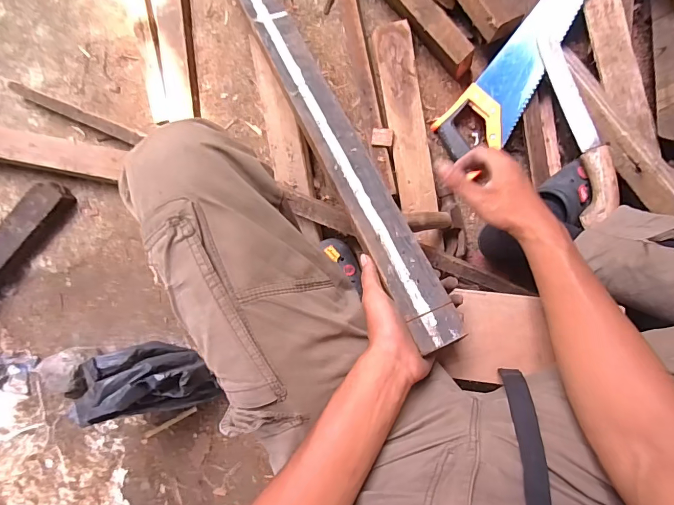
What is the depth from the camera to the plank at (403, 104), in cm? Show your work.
Edges: (391, 22), (426, 212)
Real size across the line of sight ≈ 33.5 cm
Size in the image = √((426 − 391)² + (212 − 22)²) = 193 px
Focal length ≈ 400 px
Distance = focal length × real size / size in the image = 400 × 33.5 / 193 = 69.4 cm
